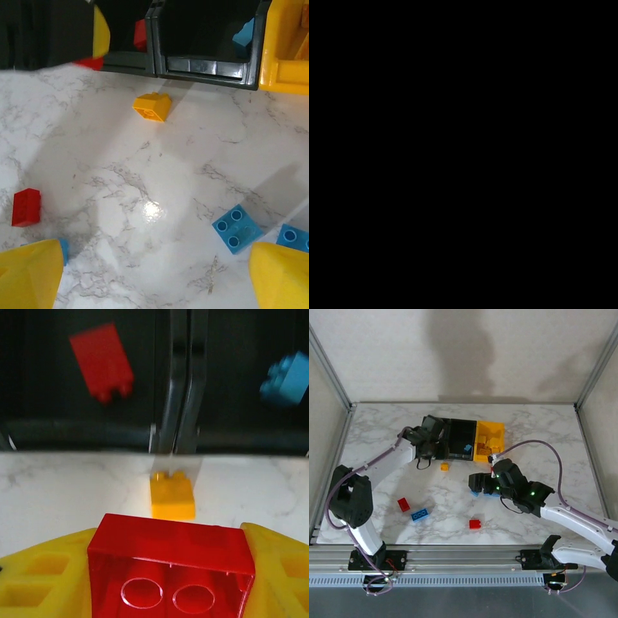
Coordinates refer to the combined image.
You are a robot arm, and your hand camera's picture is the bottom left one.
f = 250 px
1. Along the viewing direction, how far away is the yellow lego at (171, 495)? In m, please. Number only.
0.185
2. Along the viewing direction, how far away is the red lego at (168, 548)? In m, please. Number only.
0.071
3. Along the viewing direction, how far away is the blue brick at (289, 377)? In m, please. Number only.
0.180
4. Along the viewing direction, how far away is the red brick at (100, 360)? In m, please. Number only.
0.169
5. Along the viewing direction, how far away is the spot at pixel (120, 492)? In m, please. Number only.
0.208
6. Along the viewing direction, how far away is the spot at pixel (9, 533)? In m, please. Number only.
0.203
